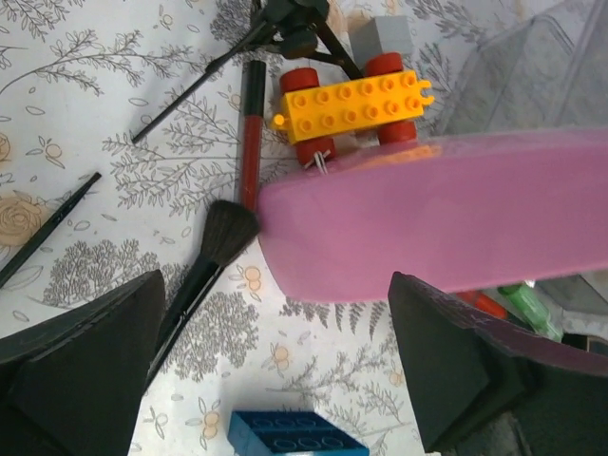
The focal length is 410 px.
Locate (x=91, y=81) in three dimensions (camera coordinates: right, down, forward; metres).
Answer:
(-0.124, -0.085, 0.231)

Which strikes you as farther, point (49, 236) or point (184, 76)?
point (184, 76)

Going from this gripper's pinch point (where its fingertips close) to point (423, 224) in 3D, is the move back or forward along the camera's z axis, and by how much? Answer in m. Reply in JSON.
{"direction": "forward", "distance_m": 0.043}

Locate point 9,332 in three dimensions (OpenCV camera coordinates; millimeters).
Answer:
(-155, 55, 205)

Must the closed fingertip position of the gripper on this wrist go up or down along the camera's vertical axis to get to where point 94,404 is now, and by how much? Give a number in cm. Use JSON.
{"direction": "down", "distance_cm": 2.0}

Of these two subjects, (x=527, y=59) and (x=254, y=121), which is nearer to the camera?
(x=254, y=121)

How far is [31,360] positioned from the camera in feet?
0.224

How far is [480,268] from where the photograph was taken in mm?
176

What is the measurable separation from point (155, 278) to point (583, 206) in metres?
0.145

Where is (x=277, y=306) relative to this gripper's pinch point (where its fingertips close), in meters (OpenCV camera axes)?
(-0.009, 0.034, 0.133)

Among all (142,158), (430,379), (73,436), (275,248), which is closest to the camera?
(73,436)

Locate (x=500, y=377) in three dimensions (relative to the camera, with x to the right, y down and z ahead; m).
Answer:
(0.036, 0.028, 0.077)

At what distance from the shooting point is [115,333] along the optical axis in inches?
3.97

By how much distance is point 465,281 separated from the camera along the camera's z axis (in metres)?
0.183

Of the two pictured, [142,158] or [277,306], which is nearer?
[142,158]

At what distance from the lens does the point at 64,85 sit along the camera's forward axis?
0.734 ft

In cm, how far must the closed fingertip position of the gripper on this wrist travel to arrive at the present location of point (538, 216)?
9.7

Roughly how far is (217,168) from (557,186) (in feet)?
0.624

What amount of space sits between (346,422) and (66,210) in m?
0.241

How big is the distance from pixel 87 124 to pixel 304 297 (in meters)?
0.169

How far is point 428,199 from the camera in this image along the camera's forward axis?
185 millimetres

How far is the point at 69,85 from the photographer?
0.225 meters

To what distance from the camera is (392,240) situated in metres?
0.207

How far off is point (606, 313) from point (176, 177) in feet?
1.337

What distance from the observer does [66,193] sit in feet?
0.727

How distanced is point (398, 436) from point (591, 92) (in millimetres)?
281

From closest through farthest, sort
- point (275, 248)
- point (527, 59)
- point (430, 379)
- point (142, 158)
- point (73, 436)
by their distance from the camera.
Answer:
point (73, 436)
point (430, 379)
point (142, 158)
point (275, 248)
point (527, 59)
